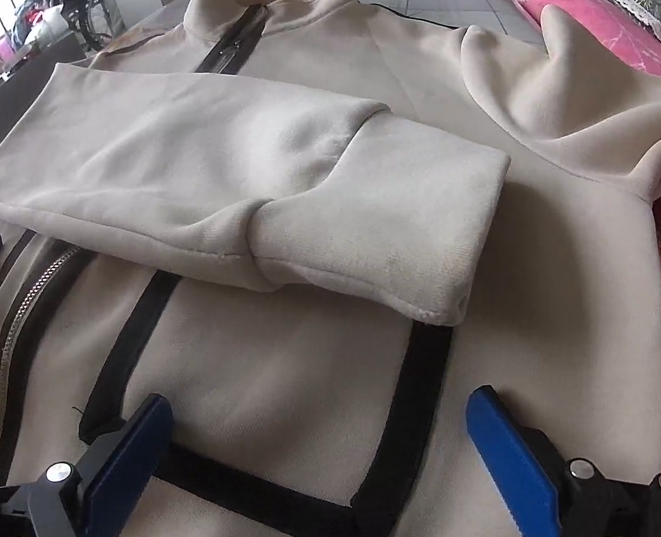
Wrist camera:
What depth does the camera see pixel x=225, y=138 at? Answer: 0.178 m.
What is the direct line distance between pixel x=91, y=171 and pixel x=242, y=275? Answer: 0.148 m.
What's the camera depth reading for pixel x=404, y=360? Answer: 0.119 m.
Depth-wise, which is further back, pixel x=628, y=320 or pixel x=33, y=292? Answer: Pixel x=33, y=292.
